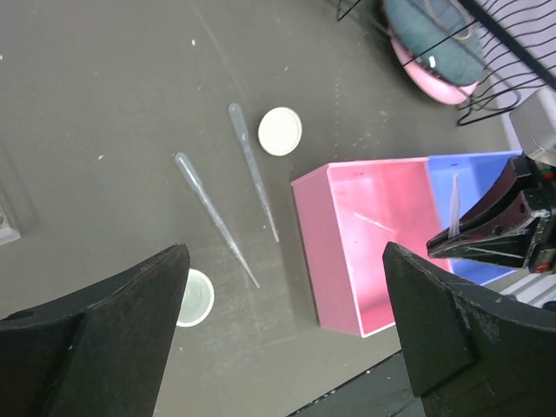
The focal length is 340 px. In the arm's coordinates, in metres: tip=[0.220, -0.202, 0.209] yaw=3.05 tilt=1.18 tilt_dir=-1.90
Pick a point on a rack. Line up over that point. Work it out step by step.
Rack: pixel (519, 41)
Going straight down, the gripper lands at: (182, 274)
Error right in the picture ≈ 0.328 m
Error up in the picture ≈ 0.265 m
Picture right, in the arm's axes = (cos(yaw), sin(yaw)) = (cos(3.05), sin(3.05)) = (-0.996, 0.091)
Picture up, in the arm's axes = (-sin(yaw), cos(yaw)) = (-0.091, -0.996)
Move = error right * picture right + error up * picture up = 0.328 * (-0.996, 0.091) + 0.265 * (-0.091, -0.996) = (-0.351, -0.234) m
Target = tip + move = (0.220, -0.202) + (-0.351, -0.234) = (-0.131, -0.436) m
Length of the move = sqrt((-0.351)^2 + (-0.234)^2) = 0.422 m
Lined up before moving (within 0.02 m)? 0.422 >= 0.02, so no
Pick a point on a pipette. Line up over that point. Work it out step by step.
Pipette: pixel (184, 164)
Going straight down, the gripper lands at: (182, 274)
Error right in the picture ≈ -0.007 m
Error up in the picture ≈ 0.105 m
Picture right, in the arm's axes = (cos(yaw), sin(yaw)) = (cos(3.05), sin(3.05)) = (-0.996, 0.091)
Picture up, in the arm's axes = (-sin(yaw), cos(yaw)) = (-0.091, -0.996)
Move = error right * picture right + error up * picture up = -0.007 * (-0.996, 0.091) + 0.105 * (-0.091, -0.996) = (-0.003, -0.105) m
Target = tip + move = (0.220, -0.202) + (-0.003, -0.105) = (0.217, -0.307) m
Length of the move = sqrt((-0.003)^2 + (-0.105)^2) = 0.105 m
Lined up before moving (within 0.02 m)? 0.105 >= 0.02, so no
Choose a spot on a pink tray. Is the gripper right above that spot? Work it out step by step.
Pink tray: pixel (356, 206)
Going straight down, the gripper lands at: (182, 274)
Error right in the picture ≈ 0.208 m
Error up in the picture ≈ 0.089 m
Picture right, in the arm's axes = (cos(yaw), sin(yaw)) = (cos(3.05), sin(3.05)) = (-0.996, 0.091)
Picture up, in the arm's axes = (-sin(yaw), cos(yaw)) = (-0.091, -0.996)
Move = error right * picture right + error up * picture up = 0.208 * (-0.996, 0.091) + 0.089 * (-0.091, -0.996) = (-0.215, -0.070) m
Target = tip + move = (0.220, -0.202) + (-0.215, -0.070) = (0.005, -0.272) m
Length of the move = sqrt((-0.215)^2 + (-0.070)^2) = 0.226 m
Lined up (within 0.02 m)? 0.226 >= 0.02, so no
